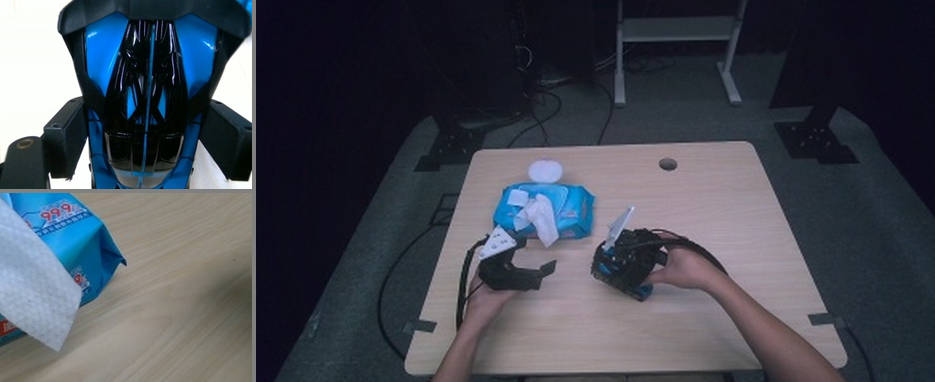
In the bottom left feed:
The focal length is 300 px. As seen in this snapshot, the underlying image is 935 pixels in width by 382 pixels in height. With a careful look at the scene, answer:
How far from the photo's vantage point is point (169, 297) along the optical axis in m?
0.238

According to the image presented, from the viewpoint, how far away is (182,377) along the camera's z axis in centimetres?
18.3

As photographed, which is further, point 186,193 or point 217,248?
point 186,193

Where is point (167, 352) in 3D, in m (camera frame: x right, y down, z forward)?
(0.026, 0.042, 0.195)

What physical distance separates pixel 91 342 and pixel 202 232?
193mm

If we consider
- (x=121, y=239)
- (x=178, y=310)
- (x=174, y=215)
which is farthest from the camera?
(x=174, y=215)

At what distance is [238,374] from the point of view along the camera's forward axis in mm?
193

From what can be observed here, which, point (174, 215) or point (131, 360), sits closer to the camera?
point (131, 360)

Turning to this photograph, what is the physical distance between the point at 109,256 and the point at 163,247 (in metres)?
0.091

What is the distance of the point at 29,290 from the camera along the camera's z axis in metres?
0.141

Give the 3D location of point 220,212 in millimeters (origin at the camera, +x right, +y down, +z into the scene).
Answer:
(109, -86, 367)

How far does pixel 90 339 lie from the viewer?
0.192 metres

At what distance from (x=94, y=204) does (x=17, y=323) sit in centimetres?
23.3

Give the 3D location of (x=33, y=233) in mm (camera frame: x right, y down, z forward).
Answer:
(-46, -27, 147)

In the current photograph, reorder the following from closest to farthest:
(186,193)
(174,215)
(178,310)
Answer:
(178,310), (174,215), (186,193)

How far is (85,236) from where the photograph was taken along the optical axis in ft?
0.581

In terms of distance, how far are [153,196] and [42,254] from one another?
0.258 meters

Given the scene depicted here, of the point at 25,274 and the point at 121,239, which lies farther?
the point at 121,239

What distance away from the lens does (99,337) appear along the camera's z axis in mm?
195

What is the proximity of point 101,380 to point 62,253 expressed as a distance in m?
0.076

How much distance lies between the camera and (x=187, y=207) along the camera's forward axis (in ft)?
1.195

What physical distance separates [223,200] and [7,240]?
322 mm

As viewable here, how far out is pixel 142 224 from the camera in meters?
0.318
